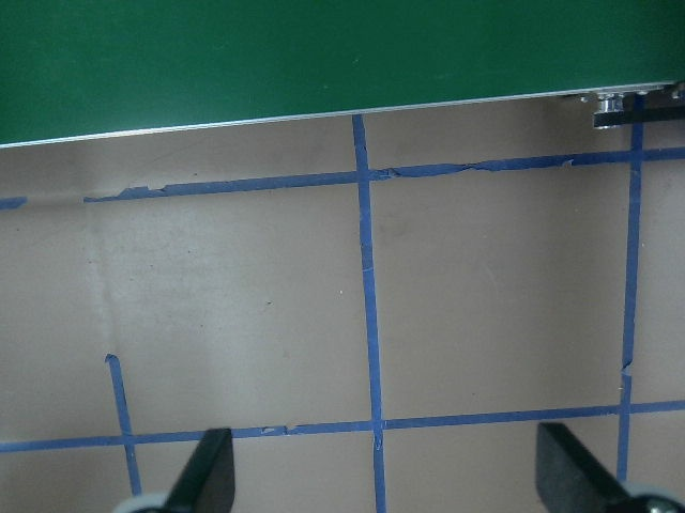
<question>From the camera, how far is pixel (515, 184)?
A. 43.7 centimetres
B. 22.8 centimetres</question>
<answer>A.</answer>
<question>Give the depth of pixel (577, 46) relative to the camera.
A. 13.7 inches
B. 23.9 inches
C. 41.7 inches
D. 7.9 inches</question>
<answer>A.</answer>
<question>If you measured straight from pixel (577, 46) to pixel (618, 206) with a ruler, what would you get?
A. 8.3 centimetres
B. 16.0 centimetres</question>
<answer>B.</answer>
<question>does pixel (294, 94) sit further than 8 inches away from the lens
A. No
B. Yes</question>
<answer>B.</answer>
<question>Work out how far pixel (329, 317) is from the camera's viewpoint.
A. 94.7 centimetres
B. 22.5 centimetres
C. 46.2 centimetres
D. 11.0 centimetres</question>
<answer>C.</answer>
